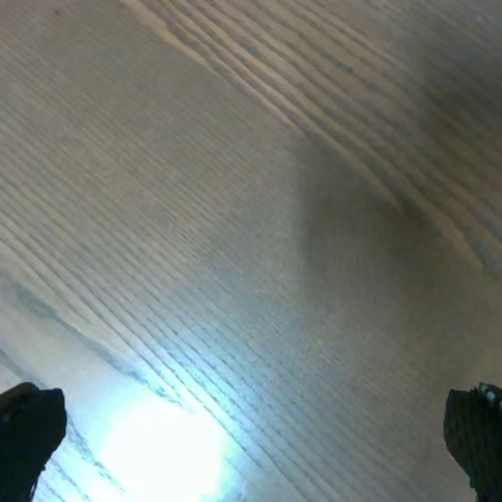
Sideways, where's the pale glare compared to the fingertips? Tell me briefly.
Should be 0.059 meters to the left.
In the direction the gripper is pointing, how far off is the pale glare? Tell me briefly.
Roughly 0.130 meters.
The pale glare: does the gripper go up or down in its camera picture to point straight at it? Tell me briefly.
Should be down.
